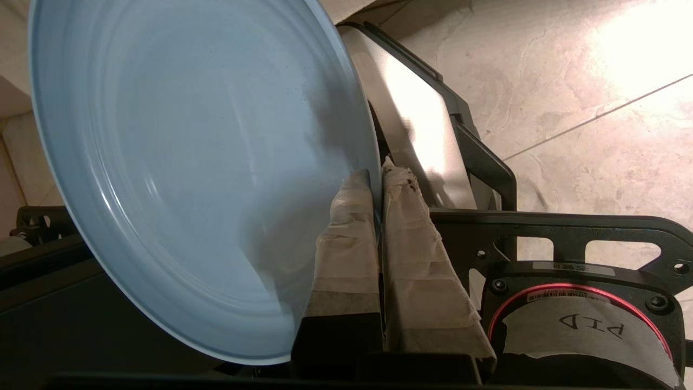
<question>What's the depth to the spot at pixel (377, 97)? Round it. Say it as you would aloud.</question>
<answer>Forty-three centimetres.</answer>
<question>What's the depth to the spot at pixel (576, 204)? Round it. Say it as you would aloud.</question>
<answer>Fifty-nine centimetres.</answer>
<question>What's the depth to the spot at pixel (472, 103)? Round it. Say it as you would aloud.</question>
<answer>Sixty-two centimetres.</answer>
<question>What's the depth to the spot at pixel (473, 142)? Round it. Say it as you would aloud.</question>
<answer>Forty-three centimetres.</answer>
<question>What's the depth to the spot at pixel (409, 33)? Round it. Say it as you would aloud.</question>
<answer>Sixty-three centimetres.</answer>
